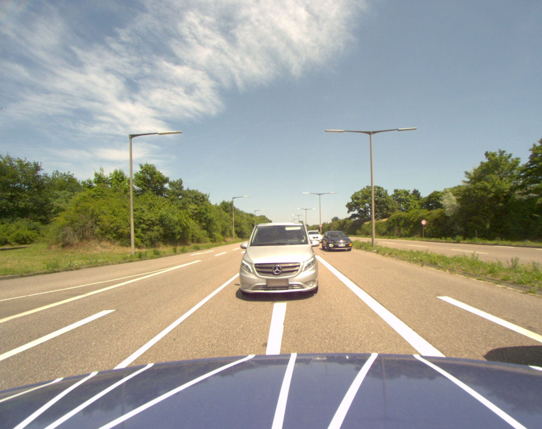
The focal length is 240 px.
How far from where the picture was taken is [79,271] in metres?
13.1

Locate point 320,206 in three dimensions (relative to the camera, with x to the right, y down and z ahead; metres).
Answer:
(9.99, -1.46, 46.16)

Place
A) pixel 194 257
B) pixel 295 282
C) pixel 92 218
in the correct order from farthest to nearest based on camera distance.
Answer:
pixel 92 218 > pixel 194 257 > pixel 295 282

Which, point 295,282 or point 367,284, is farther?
point 367,284

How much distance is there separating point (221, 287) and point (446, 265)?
26.8 feet

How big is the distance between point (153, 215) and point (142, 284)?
1971 cm

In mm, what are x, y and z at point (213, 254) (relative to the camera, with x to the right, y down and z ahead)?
(-4649, 3404, 20342)

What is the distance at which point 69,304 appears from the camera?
6624mm

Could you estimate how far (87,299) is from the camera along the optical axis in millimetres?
7050

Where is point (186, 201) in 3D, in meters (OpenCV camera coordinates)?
(-10.60, -1.46, 32.12)

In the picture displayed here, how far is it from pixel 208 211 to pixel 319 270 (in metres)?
31.3

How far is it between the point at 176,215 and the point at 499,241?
29865mm

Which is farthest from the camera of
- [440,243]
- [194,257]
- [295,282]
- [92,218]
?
[92,218]

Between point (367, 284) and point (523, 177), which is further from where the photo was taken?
point (523, 177)

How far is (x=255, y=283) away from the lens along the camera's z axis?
512 centimetres

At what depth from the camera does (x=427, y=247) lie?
18.7 meters

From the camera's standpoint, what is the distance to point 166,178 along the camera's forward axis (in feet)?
104

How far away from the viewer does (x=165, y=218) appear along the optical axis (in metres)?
26.4

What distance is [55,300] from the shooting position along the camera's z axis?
715 cm

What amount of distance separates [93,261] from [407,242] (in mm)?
27812

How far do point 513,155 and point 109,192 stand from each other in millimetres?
39693

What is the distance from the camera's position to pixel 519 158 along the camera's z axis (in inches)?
803
